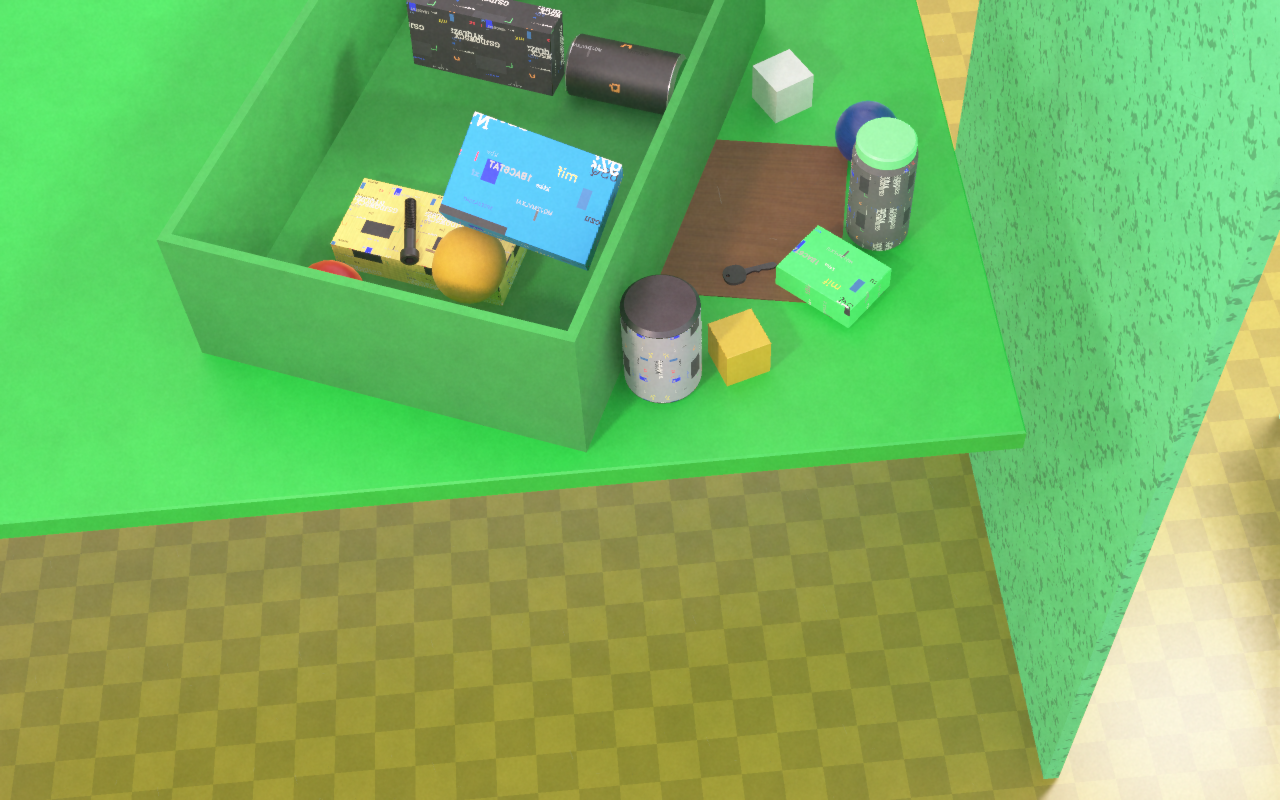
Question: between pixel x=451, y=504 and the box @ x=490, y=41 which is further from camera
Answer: Seen from the camera, of pixel x=451, y=504 and the box @ x=490, y=41 the further one is pixel x=451, y=504.

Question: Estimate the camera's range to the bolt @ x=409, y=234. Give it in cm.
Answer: The bolt @ x=409, y=234 sits 171 centimetres from the camera.

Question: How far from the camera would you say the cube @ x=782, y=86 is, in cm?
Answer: Along the camera's viewing axis, the cube @ x=782, y=86 is 182 centimetres out.

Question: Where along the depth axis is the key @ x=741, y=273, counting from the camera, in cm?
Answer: Along the camera's viewing axis, the key @ x=741, y=273 is 173 centimetres out.

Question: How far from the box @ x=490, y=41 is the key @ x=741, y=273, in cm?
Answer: In the real scene, the key @ x=741, y=273 and the box @ x=490, y=41 are separated by 36 centimetres, point to point.

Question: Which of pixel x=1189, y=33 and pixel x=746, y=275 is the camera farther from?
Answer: Of the pair pixel x=1189, y=33 and pixel x=746, y=275, the one farther out is pixel x=746, y=275.

